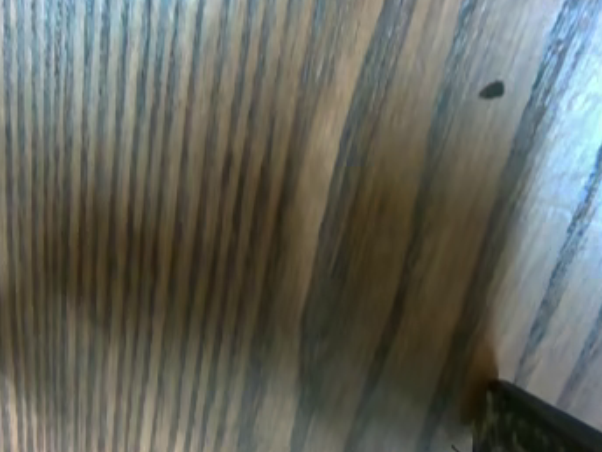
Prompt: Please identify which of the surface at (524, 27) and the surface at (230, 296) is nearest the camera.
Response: The surface at (524, 27)

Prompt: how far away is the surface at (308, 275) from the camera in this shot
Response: Approx. 3.8 in

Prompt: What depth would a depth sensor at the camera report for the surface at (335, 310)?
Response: Approx. 3.9 in

